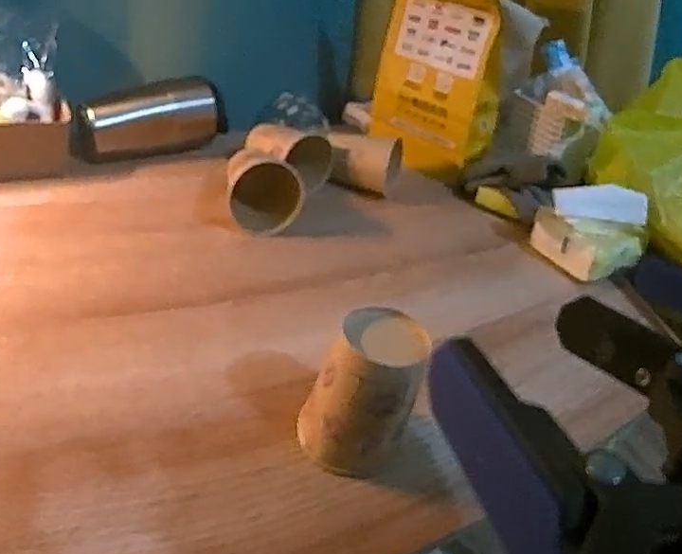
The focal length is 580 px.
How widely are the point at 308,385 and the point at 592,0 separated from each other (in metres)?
0.759

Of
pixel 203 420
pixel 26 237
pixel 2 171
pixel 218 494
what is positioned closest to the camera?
pixel 218 494

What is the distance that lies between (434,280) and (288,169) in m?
0.172

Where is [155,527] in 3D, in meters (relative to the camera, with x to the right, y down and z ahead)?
(-0.089, 0.136, 0.276)

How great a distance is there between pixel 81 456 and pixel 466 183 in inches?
21.41

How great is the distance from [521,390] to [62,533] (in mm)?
335

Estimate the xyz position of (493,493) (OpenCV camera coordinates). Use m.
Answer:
(0.029, 0.039, 0.097)

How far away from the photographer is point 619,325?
0.558 ft

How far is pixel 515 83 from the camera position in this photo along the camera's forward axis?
742 mm

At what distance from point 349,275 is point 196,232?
14.8 centimetres

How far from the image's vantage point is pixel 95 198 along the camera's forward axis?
537mm

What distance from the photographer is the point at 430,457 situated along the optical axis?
14.39 inches

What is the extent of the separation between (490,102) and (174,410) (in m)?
0.547

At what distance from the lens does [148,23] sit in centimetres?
63.3

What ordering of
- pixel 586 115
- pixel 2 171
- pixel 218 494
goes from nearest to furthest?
1. pixel 218 494
2. pixel 2 171
3. pixel 586 115

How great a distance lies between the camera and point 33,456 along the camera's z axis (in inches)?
11.25

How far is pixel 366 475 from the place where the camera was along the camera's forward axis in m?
0.342

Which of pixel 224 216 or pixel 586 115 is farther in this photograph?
pixel 586 115

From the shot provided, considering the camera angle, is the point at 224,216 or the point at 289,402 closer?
the point at 289,402

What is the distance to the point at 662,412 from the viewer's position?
0.480 ft

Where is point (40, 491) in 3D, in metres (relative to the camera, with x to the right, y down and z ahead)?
(-0.153, 0.123, 0.269)

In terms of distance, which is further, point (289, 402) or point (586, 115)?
point (586, 115)

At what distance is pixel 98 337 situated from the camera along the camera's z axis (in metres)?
0.382
